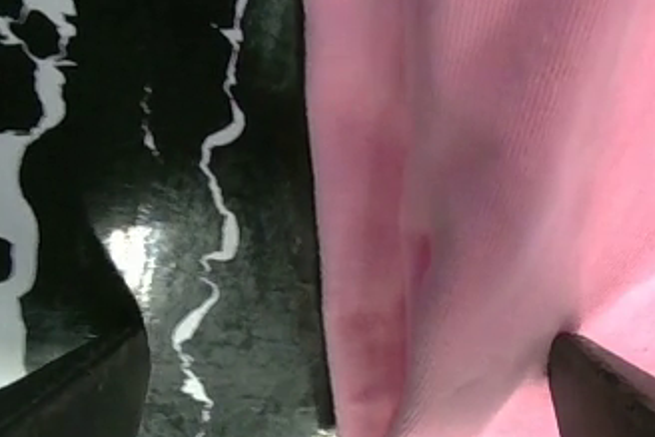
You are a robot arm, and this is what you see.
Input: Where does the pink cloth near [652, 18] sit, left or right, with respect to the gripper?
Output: right
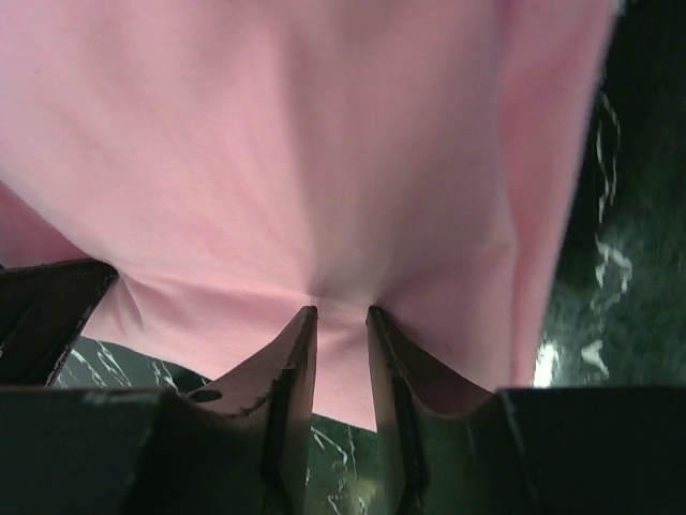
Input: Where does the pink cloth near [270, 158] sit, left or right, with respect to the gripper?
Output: left
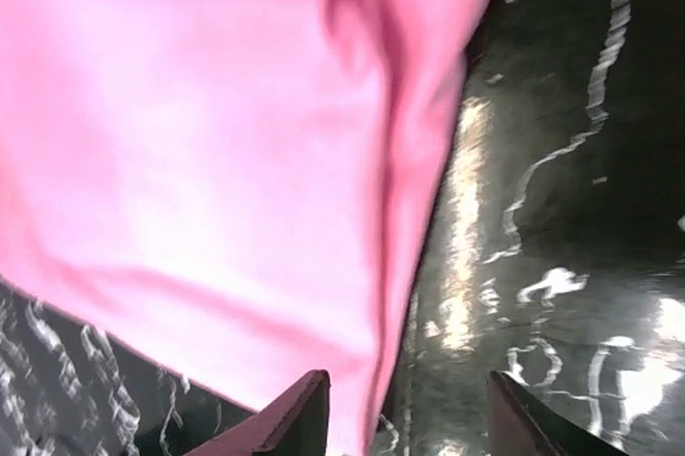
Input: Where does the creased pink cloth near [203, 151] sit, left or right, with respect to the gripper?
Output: left
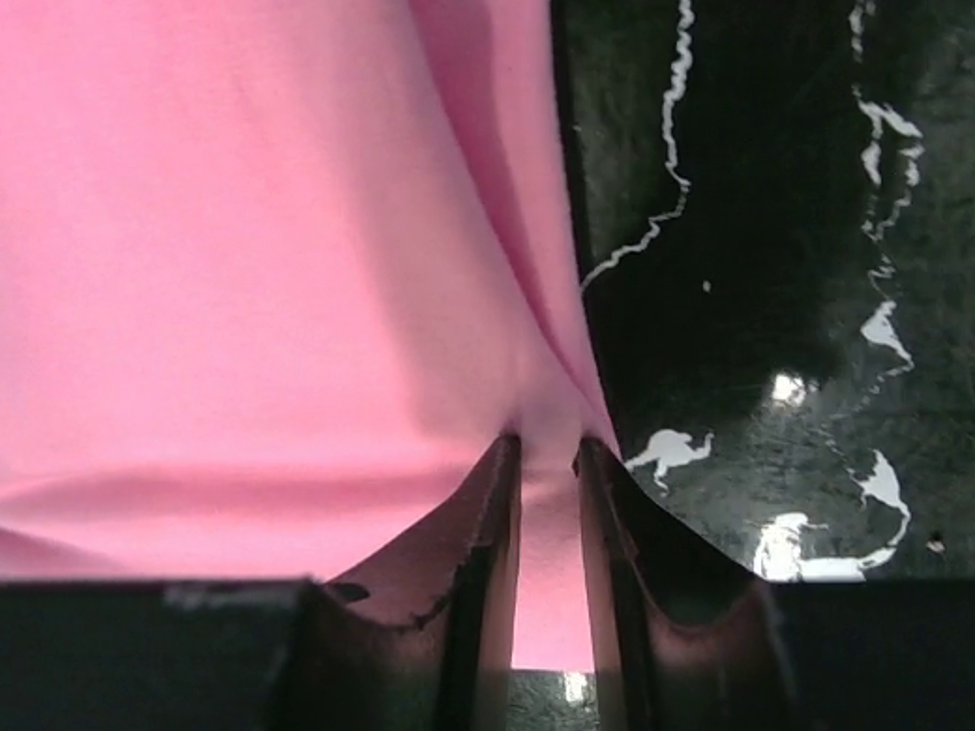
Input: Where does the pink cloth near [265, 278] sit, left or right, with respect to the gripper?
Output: left
